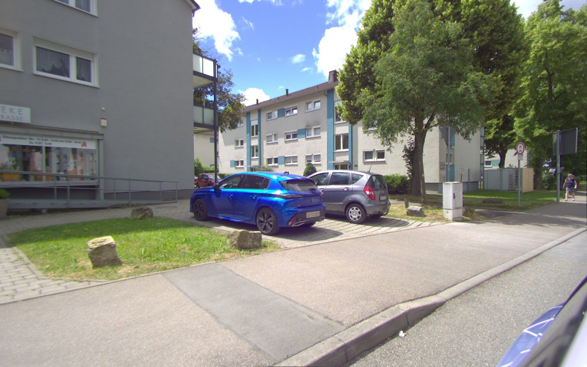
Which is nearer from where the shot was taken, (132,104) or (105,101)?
(105,101)

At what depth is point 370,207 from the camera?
8988 millimetres

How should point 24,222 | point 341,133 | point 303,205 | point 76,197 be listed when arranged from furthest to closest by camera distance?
point 341,133 > point 76,197 > point 24,222 > point 303,205

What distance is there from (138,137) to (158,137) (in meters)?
0.93

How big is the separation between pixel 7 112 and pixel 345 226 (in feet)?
37.0

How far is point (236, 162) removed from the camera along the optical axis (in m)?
42.1

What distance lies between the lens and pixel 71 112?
11627 mm

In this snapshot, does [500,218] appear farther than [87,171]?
No

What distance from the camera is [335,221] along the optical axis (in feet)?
30.3

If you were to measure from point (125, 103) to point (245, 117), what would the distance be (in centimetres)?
2714

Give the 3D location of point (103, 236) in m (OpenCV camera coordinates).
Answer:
(-3.86, 1.13, 6.30)

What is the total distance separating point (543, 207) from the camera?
46.4 feet

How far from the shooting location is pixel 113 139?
42.0 ft

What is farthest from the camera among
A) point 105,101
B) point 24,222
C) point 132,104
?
point 132,104

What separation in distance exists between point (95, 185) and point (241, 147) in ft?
95.1

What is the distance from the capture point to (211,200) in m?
8.43

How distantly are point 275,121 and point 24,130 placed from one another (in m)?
26.6

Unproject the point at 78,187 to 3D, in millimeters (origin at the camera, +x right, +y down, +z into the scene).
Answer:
(-7039, 244, 10132)

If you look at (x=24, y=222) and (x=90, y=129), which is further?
(x=90, y=129)

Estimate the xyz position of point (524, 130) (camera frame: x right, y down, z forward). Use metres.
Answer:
(20.37, -4.17, 26.34)

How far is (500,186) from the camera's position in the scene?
25.3 meters

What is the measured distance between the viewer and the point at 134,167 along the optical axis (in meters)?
13.5

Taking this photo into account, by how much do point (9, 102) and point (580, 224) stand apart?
1941cm
